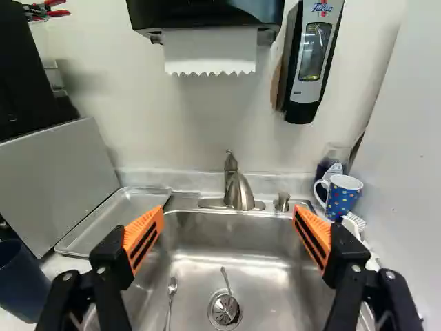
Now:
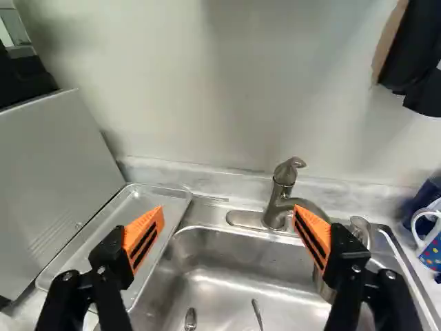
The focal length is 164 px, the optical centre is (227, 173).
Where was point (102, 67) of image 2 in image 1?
[109, 104]
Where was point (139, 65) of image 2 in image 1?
[136, 102]
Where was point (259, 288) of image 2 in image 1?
[226, 258]
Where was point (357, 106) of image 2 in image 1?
[269, 123]
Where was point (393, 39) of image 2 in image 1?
[277, 87]
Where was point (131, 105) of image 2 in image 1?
[128, 128]
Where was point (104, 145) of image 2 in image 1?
[107, 156]
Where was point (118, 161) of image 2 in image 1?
[116, 170]
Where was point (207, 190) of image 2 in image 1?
[182, 187]
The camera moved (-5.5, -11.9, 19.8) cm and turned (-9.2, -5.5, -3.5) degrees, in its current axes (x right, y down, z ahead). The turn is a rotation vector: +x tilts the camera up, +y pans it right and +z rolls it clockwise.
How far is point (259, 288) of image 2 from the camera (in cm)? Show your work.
Same point in image 1: (226, 258)
Lens distortion: small
Without the rotation = (226, 258) rotated by (9.2, 5.5, 3.5) degrees = (237, 227)
Parallax in y = 227 − 288 = -61 px
Pixels from centre = 227 − 173 = 54 px
Depth = (focal length × move down − pixels from centre × move ahead) ÷ parallax = (164 × (-11.9) − 54 × 19.8) ÷ (-61) = (-1951.6 − 1069.2) ÷ (-61) = -3020.8 ÷ (-61) = 49.5 cm
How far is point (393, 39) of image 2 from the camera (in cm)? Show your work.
Same point in image 1: (277, 87)
Lens distortion: too large to triangulate
Depth by eye ≈ 26.7 cm
